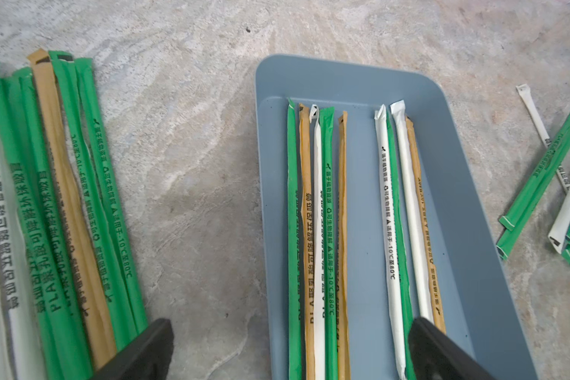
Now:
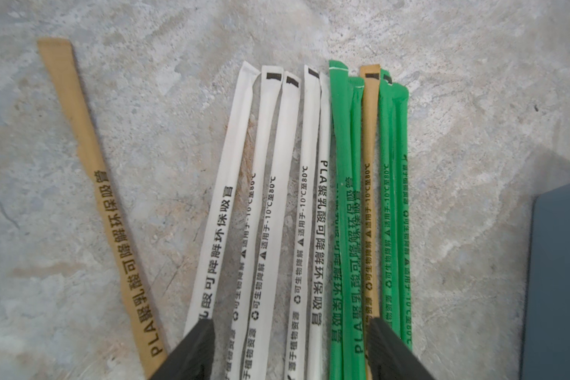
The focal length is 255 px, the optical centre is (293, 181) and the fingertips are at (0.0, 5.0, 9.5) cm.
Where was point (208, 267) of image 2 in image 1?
out of view
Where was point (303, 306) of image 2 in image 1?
out of view
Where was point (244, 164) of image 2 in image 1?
out of view
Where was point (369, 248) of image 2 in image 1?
[65, 216]
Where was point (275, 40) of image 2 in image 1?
out of view
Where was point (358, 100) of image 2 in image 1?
[27, 89]
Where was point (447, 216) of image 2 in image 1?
[165, 154]
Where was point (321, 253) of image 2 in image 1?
[5, 244]
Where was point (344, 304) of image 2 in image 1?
[45, 276]
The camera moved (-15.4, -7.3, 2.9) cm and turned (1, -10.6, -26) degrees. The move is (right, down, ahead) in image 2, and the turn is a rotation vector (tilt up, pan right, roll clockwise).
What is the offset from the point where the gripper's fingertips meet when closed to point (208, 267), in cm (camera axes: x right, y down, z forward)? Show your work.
In image 1: out of view, so can't triangulate
Depth ~ 13.8 cm
Right of the camera ~ -4.6 cm
Down from the camera ~ 4.4 cm
From the fingertips = (right, down, depth) - fingertips = (-4.6, 4.4, 13.8) - (0.0, 5.0, 9.5) = (-4.6, -0.6, 4.3) cm
Would closing now pinch that exact spot? no
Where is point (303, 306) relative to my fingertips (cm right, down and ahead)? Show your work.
In image 1: out of view, so can't triangulate
Depth ~ 14.1 cm
Right of the camera ~ 0.5 cm
Down from the camera ~ 6.4 cm
From the fingertips = (right, down, depth) - fingertips = (0.5, 6.4, 14.1) - (0.0, 5.0, 9.5) = (0.5, 1.4, 4.6) cm
Would closing now pinch that exact spot? no
